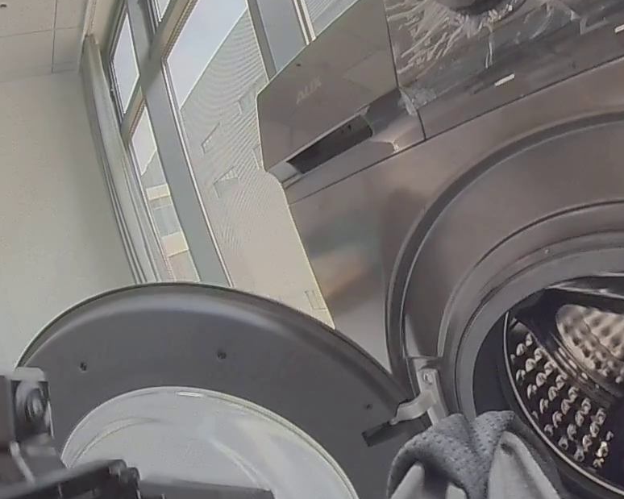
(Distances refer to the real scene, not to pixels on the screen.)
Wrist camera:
Operator: Now find how far the point at (350, 418) is from the point at (482, 204). A rough figure will do. Reply in plain English.
Robot: Somewhere around 214 millimeters.
Operator: Does the camera see the point at (525, 77) at a greater distance than the point at (350, 418)?
Robot: no
Operator: Say the depth of the point at (325, 10). A rough figure will do. Reply in plain English.
Robot: It's about 1273 millimeters away.
Operator: Any idea how far the point at (423, 364) is from the point at (525, 77)? A rough figure will do. Reply in plain English.
Robot: Looks like 262 millimeters.
Operator: Estimate depth: the point at (482, 204). A rough figure will do. Reply in plain English.
Robot: Looks like 250 millimeters.
Operator: Which is the more distant of the point at (449, 232) and the point at (423, 364)? Reply in plain English.
Robot: The point at (423, 364) is further away.
Operator: Tell me the distance between the camera and the point at (509, 137). A rough figure will do. Reply in plain English.
Robot: Maybe 214 millimeters.
Operator: Estimate the real-world distance between the point at (325, 10) and the point at (449, 232). A rough figure will do. Reply in plain English.
Robot: Roughly 1254 millimeters.
